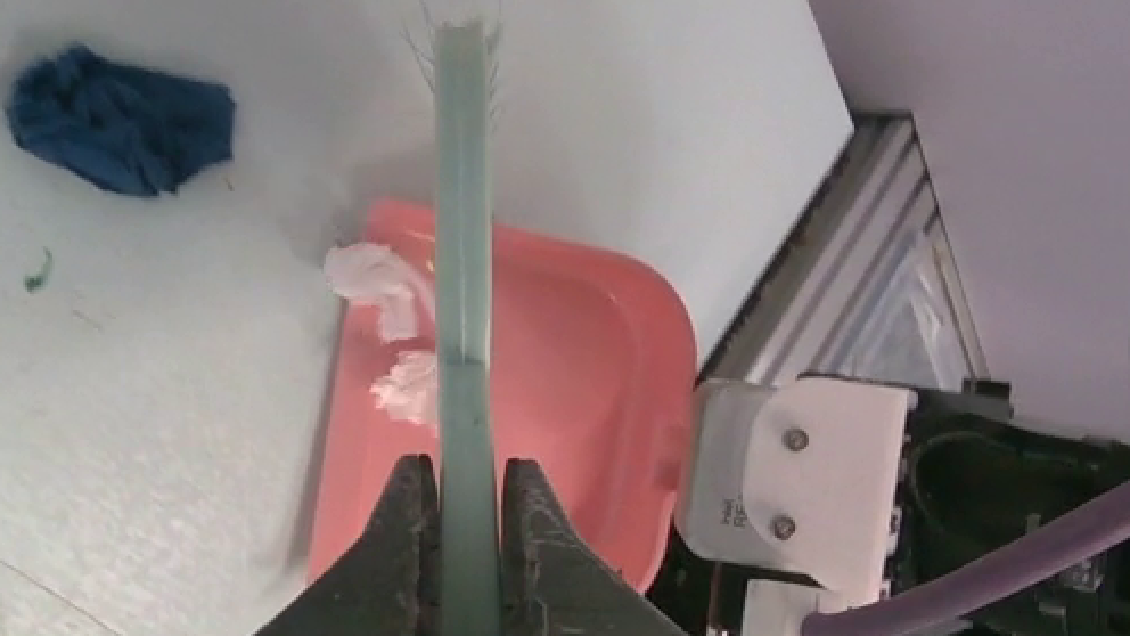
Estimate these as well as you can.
The dark blue scrap measures 3.5 centimetres across.
Measured from the camera, the dark blue scrap is 26.8 centimetres away.
